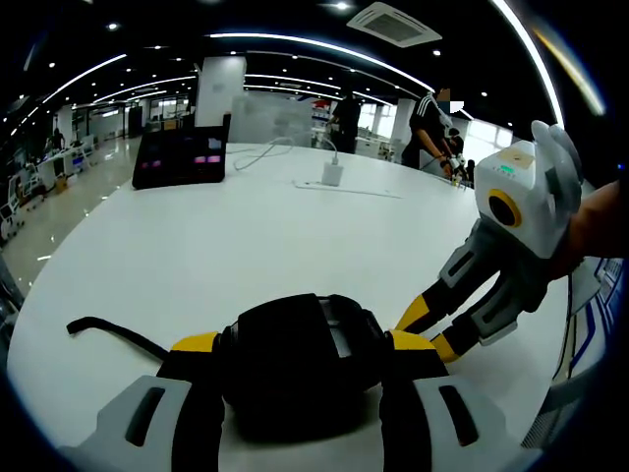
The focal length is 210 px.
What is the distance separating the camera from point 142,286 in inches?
6.33

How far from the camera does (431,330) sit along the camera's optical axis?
18.1 centimetres

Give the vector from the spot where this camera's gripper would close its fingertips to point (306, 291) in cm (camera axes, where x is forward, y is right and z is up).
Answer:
(9.2, -0.7, 0.6)

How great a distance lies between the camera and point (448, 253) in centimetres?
32.7

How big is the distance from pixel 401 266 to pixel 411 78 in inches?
190.24

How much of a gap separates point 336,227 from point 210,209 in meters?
0.209

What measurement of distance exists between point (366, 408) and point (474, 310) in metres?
0.105

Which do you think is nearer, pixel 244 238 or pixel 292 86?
pixel 244 238

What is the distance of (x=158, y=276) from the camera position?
7.02 inches

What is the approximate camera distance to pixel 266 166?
580 millimetres

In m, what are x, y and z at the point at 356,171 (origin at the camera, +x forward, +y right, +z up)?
(0.709, 0.170, 0.245)

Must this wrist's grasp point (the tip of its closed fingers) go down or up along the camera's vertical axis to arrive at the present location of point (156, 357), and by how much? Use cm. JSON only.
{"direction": "down", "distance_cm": 3.3}

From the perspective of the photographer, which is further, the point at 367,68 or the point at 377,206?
the point at 367,68

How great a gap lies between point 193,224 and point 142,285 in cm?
12.8

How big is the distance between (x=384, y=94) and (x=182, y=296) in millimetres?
6584

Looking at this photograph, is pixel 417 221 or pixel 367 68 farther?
pixel 367 68

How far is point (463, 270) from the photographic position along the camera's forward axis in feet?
0.418

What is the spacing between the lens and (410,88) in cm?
365.4

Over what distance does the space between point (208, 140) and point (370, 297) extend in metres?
0.462

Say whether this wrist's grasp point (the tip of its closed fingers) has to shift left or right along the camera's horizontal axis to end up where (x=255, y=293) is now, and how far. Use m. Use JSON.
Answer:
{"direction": "left", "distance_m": 0.056}

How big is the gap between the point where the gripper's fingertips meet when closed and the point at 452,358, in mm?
102

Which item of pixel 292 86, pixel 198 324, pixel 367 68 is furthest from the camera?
pixel 292 86

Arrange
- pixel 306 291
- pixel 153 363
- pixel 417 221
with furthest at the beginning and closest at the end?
pixel 417 221 → pixel 306 291 → pixel 153 363

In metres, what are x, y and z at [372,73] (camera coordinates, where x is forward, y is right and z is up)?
(3.514, 1.485, 3.864)

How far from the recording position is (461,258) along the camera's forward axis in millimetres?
135

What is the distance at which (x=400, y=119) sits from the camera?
483.0 cm

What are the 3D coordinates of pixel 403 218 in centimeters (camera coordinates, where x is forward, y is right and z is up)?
(41.7, 20.5, 4.5)
